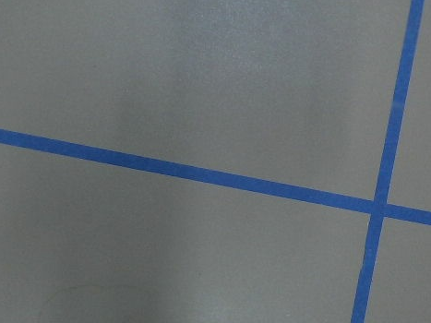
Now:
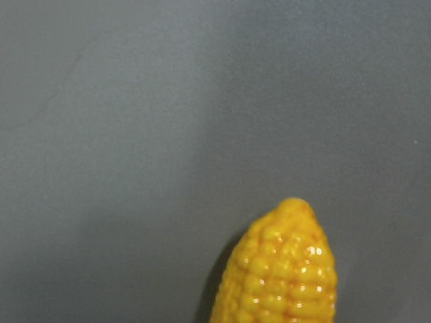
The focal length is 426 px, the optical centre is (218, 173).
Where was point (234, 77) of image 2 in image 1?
[193, 315]
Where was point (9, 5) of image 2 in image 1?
[84, 319]
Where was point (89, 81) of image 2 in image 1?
out of view
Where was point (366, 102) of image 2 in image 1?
[257, 305]
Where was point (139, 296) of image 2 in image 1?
out of view
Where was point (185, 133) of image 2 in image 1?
out of view
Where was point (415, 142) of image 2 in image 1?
[287, 315]
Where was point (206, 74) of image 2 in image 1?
[179, 318]
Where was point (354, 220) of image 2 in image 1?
out of view
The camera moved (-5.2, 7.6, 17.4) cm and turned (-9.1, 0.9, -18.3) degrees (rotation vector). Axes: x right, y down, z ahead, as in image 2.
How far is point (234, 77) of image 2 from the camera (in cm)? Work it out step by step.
Same point in image 1: (193, 315)
Lens distortion: small
Without the rotation = (193, 315) rotated by (9.1, -0.9, 18.3) degrees = (156, 229)
Parallax in y = 229 - 77 = 152 px
Pixels from centre = 229 - 173 = 56 px
Depth = (focal length * move down - pixels from centre * move ahead) / parallax = (426 * 7.6 - 56 * 17.4) / 152 = (3237.6 - 974.4) / 152 = 2263.2 / 152 = 14.9 cm
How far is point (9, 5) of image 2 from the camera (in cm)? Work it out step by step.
Same point in image 1: (84, 319)
Lens distortion: small
Without the rotation = (84, 319) rotated by (9.1, -0.9, 18.3) degrees = (54, 200)
Parallax in y = 200 - 5 = 195 px
Pixels from centre = 200 - 173 = 27 px
Depth = (focal length * move down - pixels from centre * move ahead) / parallax = (426 * 7.6 - 27 * 17.4) / 195 = (3237.6 - 469.8) / 195 = 2767.8 / 195 = 14.2 cm
